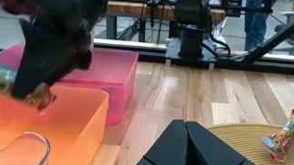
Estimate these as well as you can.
Looking through the wrist camera, the vertical separation between the gripper's forward line and the orange bin at x=4, y=137 is 0.154 meters down.
The orange bin at x=4, y=137 lies to the gripper's left.
